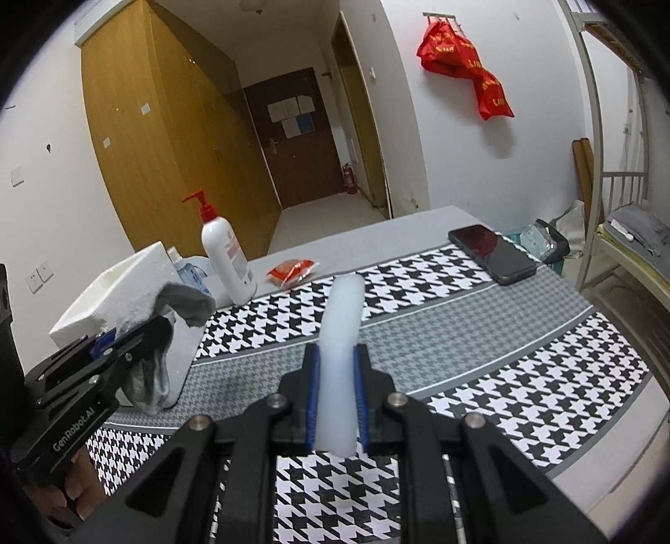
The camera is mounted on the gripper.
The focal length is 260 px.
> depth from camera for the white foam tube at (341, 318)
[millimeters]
139 millimeters.
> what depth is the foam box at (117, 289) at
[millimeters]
210 millimeters.
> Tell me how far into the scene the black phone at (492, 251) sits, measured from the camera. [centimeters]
33.3 centimeters.
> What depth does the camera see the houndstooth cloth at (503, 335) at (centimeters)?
22.9 centimeters.
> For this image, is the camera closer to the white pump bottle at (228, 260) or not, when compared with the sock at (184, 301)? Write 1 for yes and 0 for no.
0
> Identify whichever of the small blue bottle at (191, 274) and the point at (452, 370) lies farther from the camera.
The small blue bottle at (191, 274).
